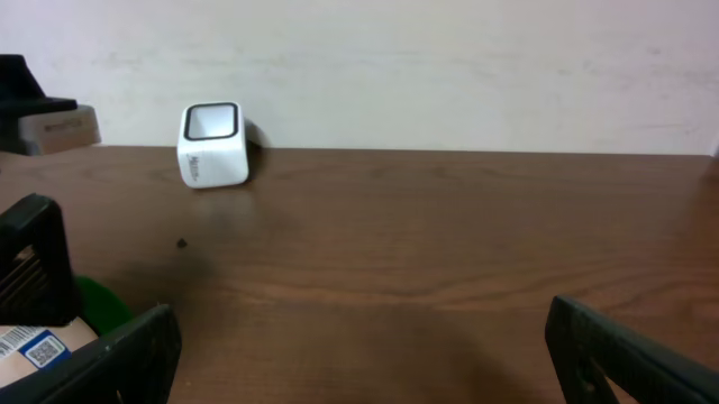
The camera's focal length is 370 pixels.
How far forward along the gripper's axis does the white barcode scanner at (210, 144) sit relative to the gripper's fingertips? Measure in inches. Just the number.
15

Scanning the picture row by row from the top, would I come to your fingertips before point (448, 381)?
yes

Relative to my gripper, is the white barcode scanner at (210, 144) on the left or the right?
left

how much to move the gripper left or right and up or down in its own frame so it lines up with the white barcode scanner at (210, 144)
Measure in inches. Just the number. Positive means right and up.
-7, -2

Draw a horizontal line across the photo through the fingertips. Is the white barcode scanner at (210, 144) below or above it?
above

